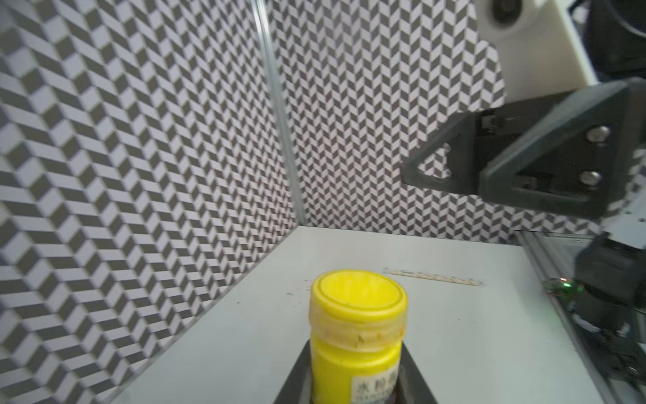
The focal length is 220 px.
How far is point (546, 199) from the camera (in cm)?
12.3
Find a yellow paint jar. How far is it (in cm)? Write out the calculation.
Pixel: (357, 302)
Opposite edges: (310, 337), (403, 337)
Apparent size = 403 - 310 = 93 px
Physical size ≈ 3.1 cm
Distance from the camera = focal length × physical size / apparent size = 220 × 3.1 / 93 = 7.3 cm
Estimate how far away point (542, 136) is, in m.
0.112
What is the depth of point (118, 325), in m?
0.379
